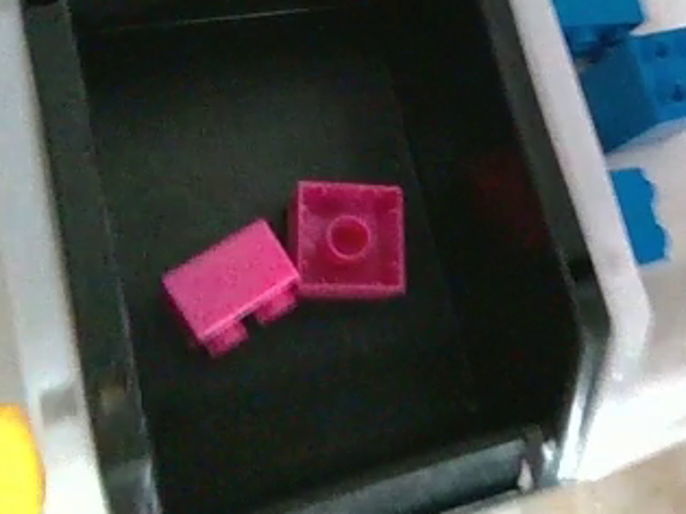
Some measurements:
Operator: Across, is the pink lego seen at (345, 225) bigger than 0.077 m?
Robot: No
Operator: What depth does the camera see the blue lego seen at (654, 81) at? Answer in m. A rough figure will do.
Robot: About 0.29 m
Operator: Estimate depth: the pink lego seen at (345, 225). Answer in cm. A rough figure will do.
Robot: About 26 cm
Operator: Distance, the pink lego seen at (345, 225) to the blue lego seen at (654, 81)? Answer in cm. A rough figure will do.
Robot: About 11 cm
